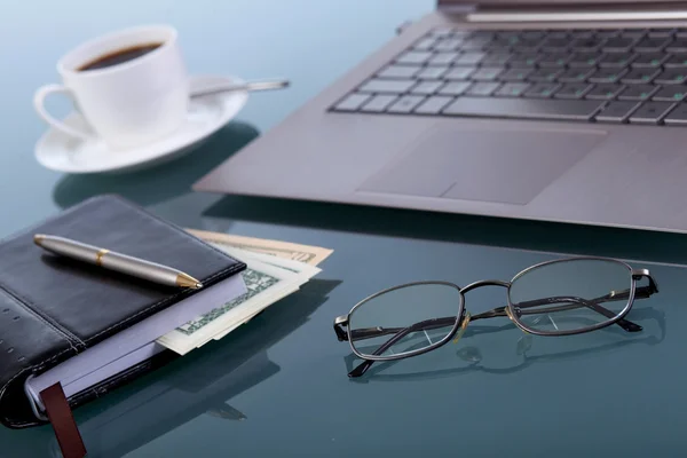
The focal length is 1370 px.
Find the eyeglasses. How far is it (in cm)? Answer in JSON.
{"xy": [524, 307], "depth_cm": 62.6}
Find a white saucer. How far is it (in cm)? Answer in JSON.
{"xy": [148, 154], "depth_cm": 82.8}
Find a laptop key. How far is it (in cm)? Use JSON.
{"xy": [523, 108], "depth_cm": 76.4}
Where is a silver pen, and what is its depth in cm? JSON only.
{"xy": [116, 261], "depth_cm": 65.7}
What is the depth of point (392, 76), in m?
0.846
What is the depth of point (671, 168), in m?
0.671
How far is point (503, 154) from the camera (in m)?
0.728
